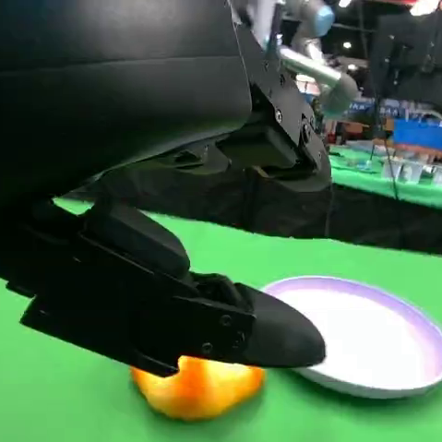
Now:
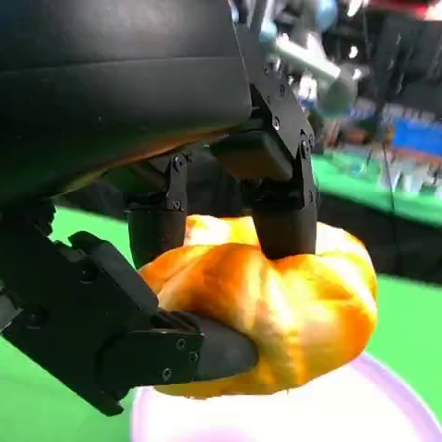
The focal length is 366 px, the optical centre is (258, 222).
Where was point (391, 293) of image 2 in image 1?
[400, 260]
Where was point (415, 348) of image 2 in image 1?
[420, 292]
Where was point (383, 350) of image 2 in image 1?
[397, 294]
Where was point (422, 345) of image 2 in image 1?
[425, 291]
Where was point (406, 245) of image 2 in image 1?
[409, 227]
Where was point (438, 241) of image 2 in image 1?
[437, 221]
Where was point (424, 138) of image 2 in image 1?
[419, 133]
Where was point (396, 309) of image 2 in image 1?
[404, 270]
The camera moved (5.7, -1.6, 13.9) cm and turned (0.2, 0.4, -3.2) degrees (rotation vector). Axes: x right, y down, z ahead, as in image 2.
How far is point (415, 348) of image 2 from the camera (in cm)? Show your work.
Match in image 1: (420, 292)
Lens distortion: small
Corrected for the turn = (420, 292) rotated by (-0.2, -0.4, 3.2) degrees = (413, 302)
Parallax in y = 302 - 348 = -46 px
Pixels from centre = 302 - 222 = 80 px
Depth = (focal length * move down - pixels from centre * move ahead) / parallax = (366 * (-1.6) - 80 * 13.9) / (-46) = (-585.6 - 1112) / (-46) = -1697.6 / (-46) = 36.9 cm
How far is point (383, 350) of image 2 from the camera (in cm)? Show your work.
Match in image 1: (397, 294)
Lens distortion: small
Corrected for the turn = (397, 294) rotated by (-0.2, -0.4, 3.2) degrees = (390, 303)
Parallax in y = 303 - 350 = -47 px
Pixels from centre = 303 - 222 = 81 px
Depth = (focal length * move down - pixels from centre * move ahead) / parallax = (366 * (-1.6) - 81 * 13.9) / (-47) = (-585.6 - 1125.9) / (-47) = -1711.5 / (-47) = 36.4 cm
